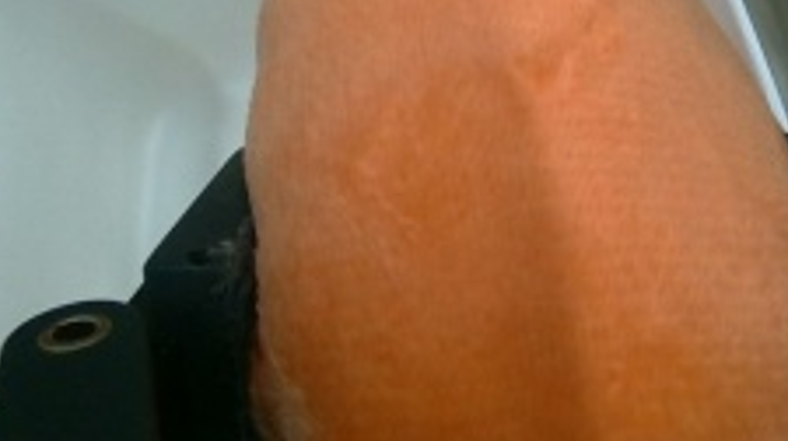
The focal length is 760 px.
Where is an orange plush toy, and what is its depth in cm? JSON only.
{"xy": [551, 372], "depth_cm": 6.1}
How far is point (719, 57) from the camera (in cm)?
8.1
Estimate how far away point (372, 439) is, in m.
0.062
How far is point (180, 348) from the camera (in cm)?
6.9
